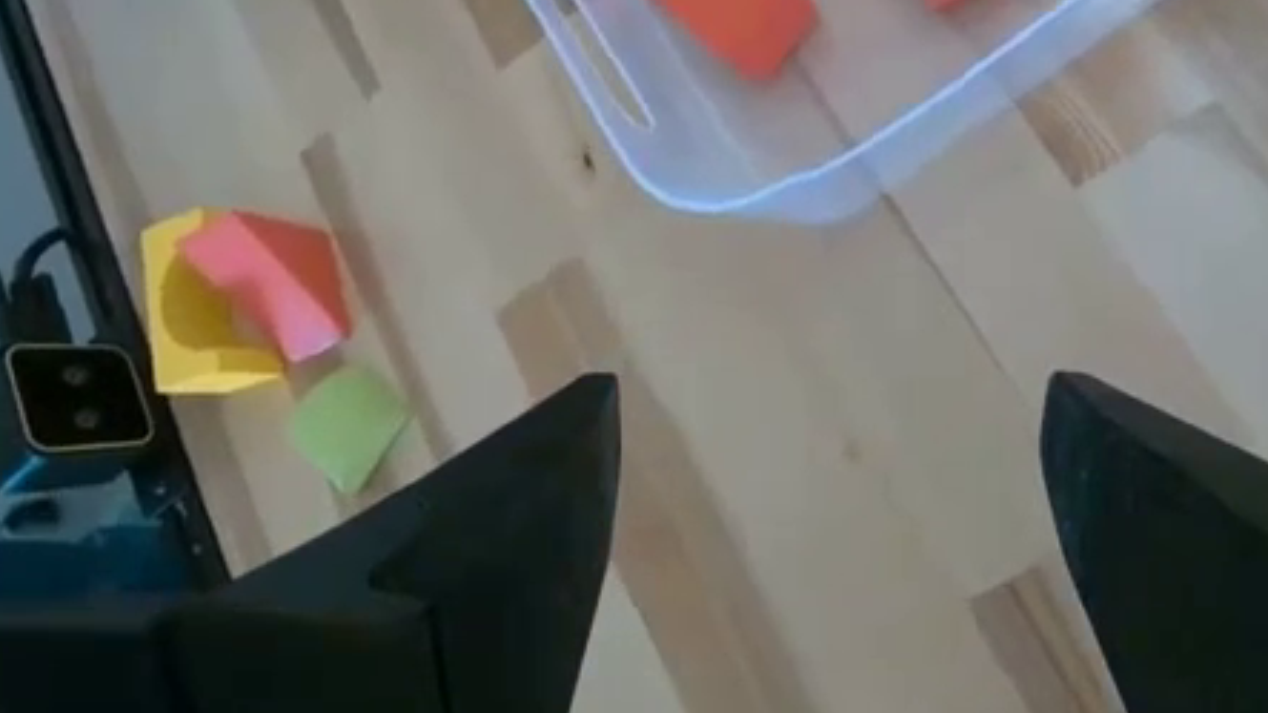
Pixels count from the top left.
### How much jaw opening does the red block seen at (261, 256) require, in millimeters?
The width across the red block seen at (261, 256) works out to 41 mm.

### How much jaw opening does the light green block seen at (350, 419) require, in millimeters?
The width across the light green block seen at (350, 419) works out to 35 mm.

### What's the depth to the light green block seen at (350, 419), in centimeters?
The estimated depth of the light green block seen at (350, 419) from the camera is 31.4 cm.

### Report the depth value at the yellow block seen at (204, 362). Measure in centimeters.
From the viewpoint of this photo, the yellow block seen at (204, 362) is 31.8 cm away.

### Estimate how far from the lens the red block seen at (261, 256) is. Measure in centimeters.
In camera coordinates, the red block seen at (261, 256) has a depth of 31.8 cm.

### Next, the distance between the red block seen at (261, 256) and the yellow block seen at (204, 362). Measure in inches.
From the red block seen at (261, 256) to the yellow block seen at (204, 362) it is 1.6 in.

